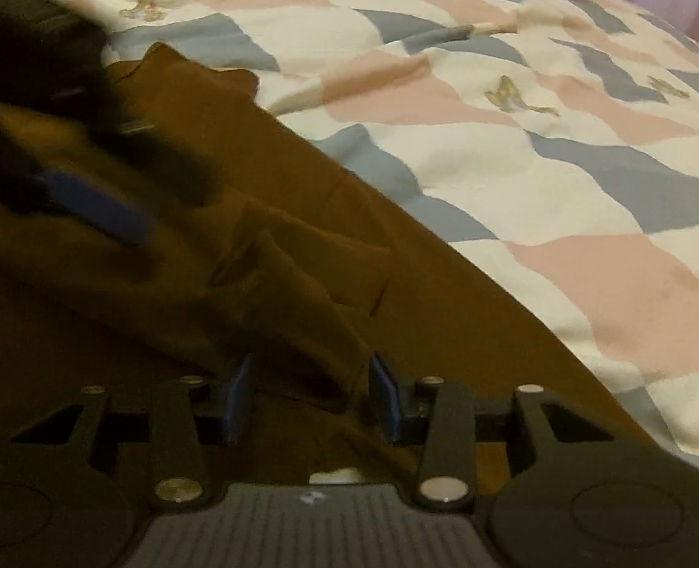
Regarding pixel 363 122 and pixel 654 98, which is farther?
pixel 654 98

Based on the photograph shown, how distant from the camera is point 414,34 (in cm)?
41.2

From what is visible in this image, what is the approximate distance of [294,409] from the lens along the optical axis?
16.2cm

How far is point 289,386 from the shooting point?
0.538ft

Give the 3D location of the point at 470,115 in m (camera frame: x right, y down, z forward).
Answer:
(0.100, -0.135, 0.342)

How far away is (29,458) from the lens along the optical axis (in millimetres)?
55

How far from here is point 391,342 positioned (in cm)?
20.6

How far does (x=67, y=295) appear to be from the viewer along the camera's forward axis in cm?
17.6

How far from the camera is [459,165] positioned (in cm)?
30.4

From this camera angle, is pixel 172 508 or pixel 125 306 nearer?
pixel 172 508

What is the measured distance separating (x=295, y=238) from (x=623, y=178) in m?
0.30

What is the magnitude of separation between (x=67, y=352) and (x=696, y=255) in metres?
0.42

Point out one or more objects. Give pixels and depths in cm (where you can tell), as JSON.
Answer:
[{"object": "brown garment", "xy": [296, 202]}, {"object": "quilt", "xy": [533, 118], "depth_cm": 36.1}]

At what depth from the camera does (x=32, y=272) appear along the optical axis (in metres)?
0.17

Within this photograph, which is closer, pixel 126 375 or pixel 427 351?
pixel 126 375

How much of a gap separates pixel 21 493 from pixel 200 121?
26.3 centimetres

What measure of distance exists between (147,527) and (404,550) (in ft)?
0.11

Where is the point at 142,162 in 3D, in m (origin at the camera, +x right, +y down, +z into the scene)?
(-0.070, -0.041, 0.140)
